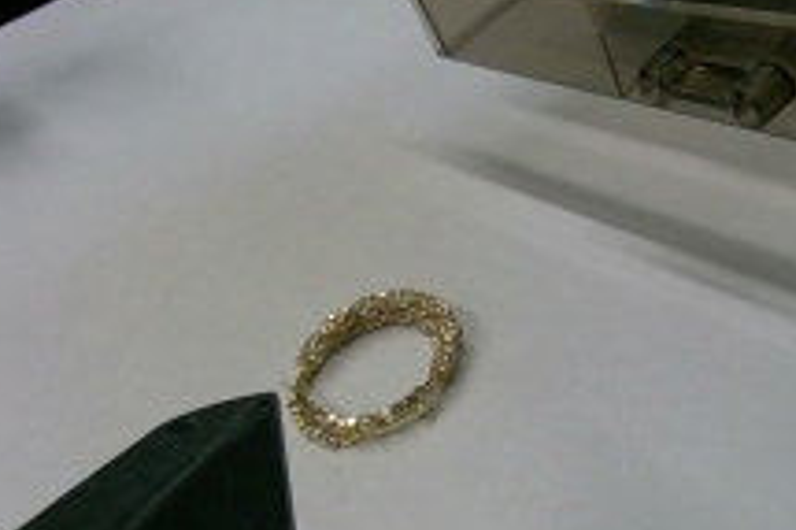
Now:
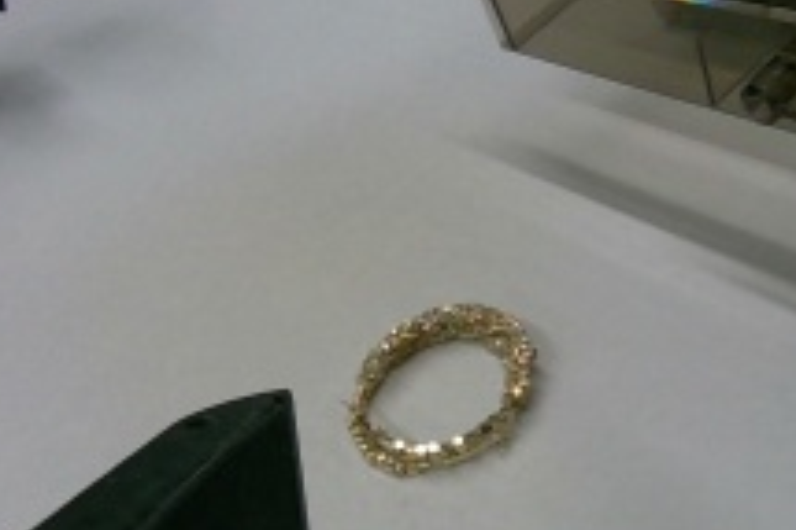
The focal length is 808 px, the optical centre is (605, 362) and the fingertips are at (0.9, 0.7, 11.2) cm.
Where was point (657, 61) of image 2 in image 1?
[571, 57]
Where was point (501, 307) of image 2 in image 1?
[431, 291]
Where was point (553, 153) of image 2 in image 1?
[491, 154]
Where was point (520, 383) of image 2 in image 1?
[446, 359]
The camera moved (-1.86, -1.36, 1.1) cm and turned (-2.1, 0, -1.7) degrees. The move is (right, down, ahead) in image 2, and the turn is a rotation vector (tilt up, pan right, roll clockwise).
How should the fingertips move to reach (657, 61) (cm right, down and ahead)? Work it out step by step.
Match in image 1: (571, 57)
Lens distortion: small
Corrected for the turn = (571, 57) rotated by (2.1, 0, 1.7) degrees = (580, 22)
Shift in x = 580 − 657 = -77 px
Pixels from centre = 580 − 605 = -25 px
Depth = (focal length × move right − pixels from centre × move ahead) ÷ shift = (808 × (-1.86) − (-25) × 1.1) ÷ (-77) = (-1502.88 − (-27.5)) ÷ (-77) = -1475.38 ÷ (-77) = 19.2 cm
Right of the camera = (x − centre x) × depth ÷ focal length = (657 − 605) × 19.2 ÷ 808 = 1.2 cm
Down from the camera = (y − centre y) × depth ÷ focal length = (61 − 362) × 19.2 ÷ 808 = -7.2 cm
From the fingertips = (right, down, depth) − fingertips = (1.2, -7.2, 19.2) − (0.9, 0.7, 11.2) = (0.3, -7.9, 8.0) cm
Would the fingertips close on that exact spot? no
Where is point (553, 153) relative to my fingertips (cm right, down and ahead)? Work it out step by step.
Match in image 1: (491, 154)
Lens distortion: small
Corrected for the turn = (491, 154) rotated by (2.1, 0, 1.7) degrees = (497, 119)
Shift in x = 497 − 553 = -56 px
Pixels from centre = 497 − 605 = -108 px
Depth = (focal length × move right − pixels from centre × move ahead) ÷ shift = (808 × (-1.86) − (-108) × 1.1) ÷ (-56) = (-1502.88 − (-118.8)) ÷ (-56) = -1384.08 ÷ (-56) = 24.7 cm
Right of the camera = (x − centre x) × depth ÷ focal length = (553 − 605) × 24.7 ÷ 808 = -1.6 cm
Down from the camera = (y − centre y) × depth ÷ focal length = (153 − 362) × 24.7 ÷ 808 = -6.4 cm
From the fingertips = (right, down, depth) − fingertips = (-1.6, -6.4, 24.7) − (0.9, 0.7, 11.2) = (-2.5, -7.1, 13.5) cm
Would the fingertips close on that exact spot? no
